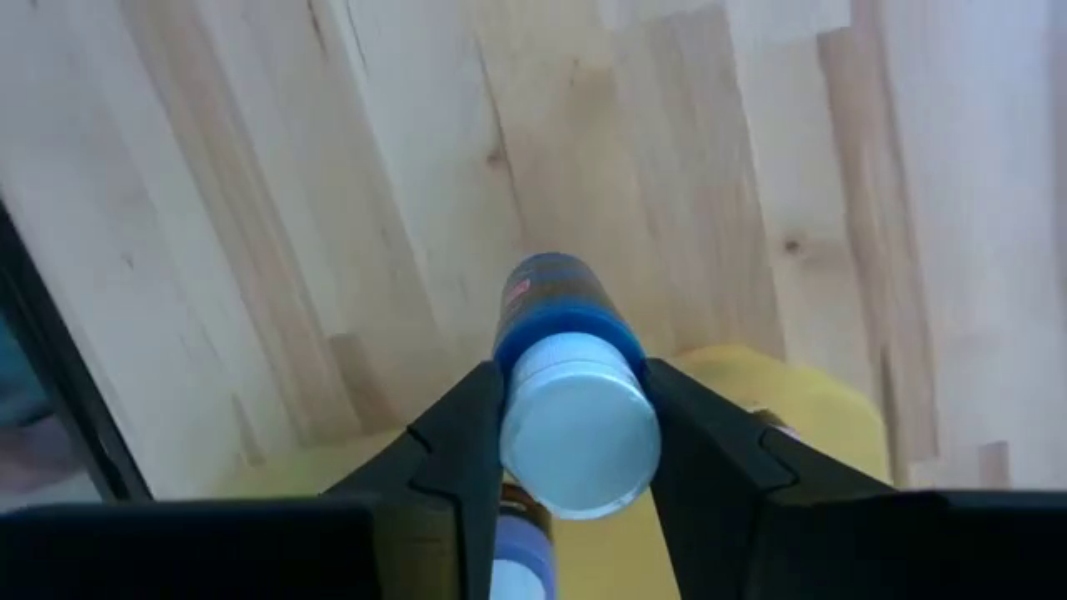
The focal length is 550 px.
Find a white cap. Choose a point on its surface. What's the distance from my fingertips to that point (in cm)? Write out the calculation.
Where the fingertips would meet: pixel (582, 387), depth ≈ 10.9 cm
White cap: pixel (579, 432), depth ≈ 9.0 cm
Forward = object depth − fingertip depth = 9.0 − 10.9 = -1.9 cm
Right of the fingertips ≈ -0.2 cm
Down from the fingertips ≈ 0.4 cm
Total distance = √(forward² + right² + down²) = √((-1.9)² + (-0.2)² + 0.4²) = 2.0 cm
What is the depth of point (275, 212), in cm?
20.5
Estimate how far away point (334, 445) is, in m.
0.227
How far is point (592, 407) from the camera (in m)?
0.089
